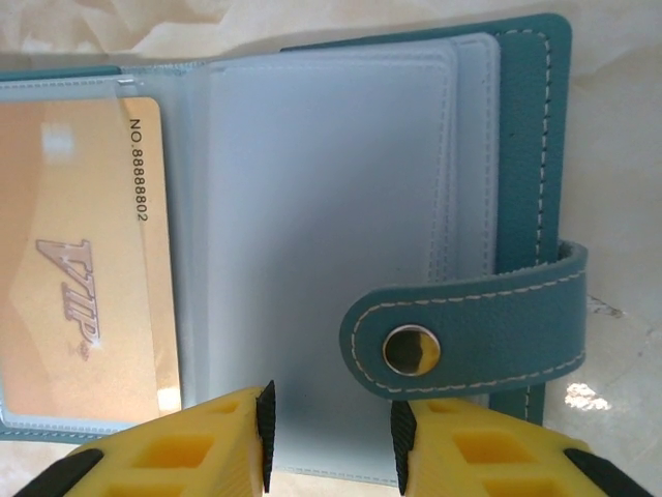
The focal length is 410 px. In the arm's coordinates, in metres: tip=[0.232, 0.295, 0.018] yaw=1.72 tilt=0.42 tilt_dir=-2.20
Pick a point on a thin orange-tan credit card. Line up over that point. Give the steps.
Thin orange-tan credit card: pixel (88, 346)
Spot straight below the gripper: (339, 397)
Error right in the picture ≈ -0.069 m
Error up in the picture ≈ 0.007 m
Picture right, in the arm's axes = (cos(yaw), sin(yaw)) = (cos(1.72), sin(1.72)) = (-0.149, 0.989)
Picture up, in the arm's axes = (-sin(yaw), cos(yaw)) = (-0.989, -0.149)
Move = error right × picture right + error up × picture up = -0.069 × (-0.149, 0.989) + 0.007 × (-0.989, -0.149) = (0.003, -0.069) m
Target = tip + move = (0.232, 0.295) + (0.003, -0.069) = (0.235, 0.226) m
Distance to move = √(0.003² + (-0.069)²) = 0.069 m
Lined up to begin with (within 0.02 m)? 0.069 ≥ 0.02, so no
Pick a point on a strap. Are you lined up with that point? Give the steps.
Strap: pixel (509, 330)
Spot straight below the gripper: (339, 397)
Error right in the picture ≈ 0.035 m
Error up in the picture ≈ 0.026 m
Picture right, in the arm's axes = (cos(yaw), sin(yaw)) = (cos(1.72), sin(1.72)) = (-0.149, 0.989)
Picture up, in the arm's axes = (-sin(yaw), cos(yaw)) = (-0.989, -0.149)
Move = error right × picture right + error up × picture up = 0.035 × (-0.149, 0.989) + 0.026 × (-0.989, -0.149) = (-0.031, 0.031) m
Target = tip + move = (0.232, 0.295) + (-0.031, 0.031) = (0.201, 0.326) m
Distance to move = √((-0.031)² + 0.031²) = 0.044 m
Lined up (within 0.02 m)? 0.044 ≥ 0.02, so no
